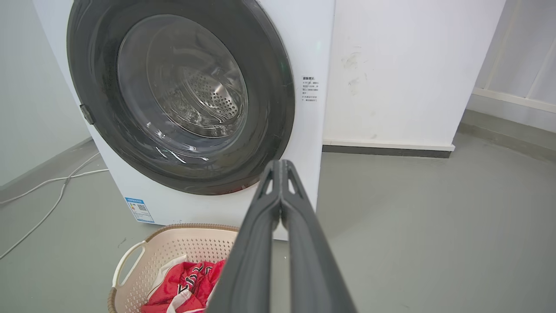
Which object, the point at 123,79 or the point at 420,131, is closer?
the point at 123,79

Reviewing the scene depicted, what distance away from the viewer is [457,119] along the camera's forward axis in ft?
3.137

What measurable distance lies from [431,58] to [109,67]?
109.0 cm

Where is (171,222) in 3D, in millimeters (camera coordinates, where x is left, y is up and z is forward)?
(348, -232, 722)

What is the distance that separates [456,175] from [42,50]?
6.625 ft

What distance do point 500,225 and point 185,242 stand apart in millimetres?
1050

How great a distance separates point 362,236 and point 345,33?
78.1cm

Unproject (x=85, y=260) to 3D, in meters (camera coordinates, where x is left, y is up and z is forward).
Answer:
(0.612, -0.345, 0.670)

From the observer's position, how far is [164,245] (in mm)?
586

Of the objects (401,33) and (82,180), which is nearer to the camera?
(401,33)

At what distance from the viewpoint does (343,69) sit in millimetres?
937

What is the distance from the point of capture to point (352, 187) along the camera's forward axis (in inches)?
36.21

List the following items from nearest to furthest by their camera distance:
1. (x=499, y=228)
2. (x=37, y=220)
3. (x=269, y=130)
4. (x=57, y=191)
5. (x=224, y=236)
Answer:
(x=269, y=130) → (x=224, y=236) → (x=499, y=228) → (x=37, y=220) → (x=57, y=191)

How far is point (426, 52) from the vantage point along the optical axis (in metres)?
0.845

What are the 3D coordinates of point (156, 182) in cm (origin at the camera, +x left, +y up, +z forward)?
(34.5, -8.3, 62.5)

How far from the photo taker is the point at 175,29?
0.415 metres

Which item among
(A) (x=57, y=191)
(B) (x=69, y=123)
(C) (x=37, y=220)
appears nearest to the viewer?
(C) (x=37, y=220)

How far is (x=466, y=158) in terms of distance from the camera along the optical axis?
1053 mm

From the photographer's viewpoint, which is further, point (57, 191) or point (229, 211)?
point (57, 191)

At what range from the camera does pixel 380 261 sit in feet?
2.092

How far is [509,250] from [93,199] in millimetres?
1562

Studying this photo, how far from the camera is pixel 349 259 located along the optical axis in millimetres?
649

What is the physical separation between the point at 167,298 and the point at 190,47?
567 mm
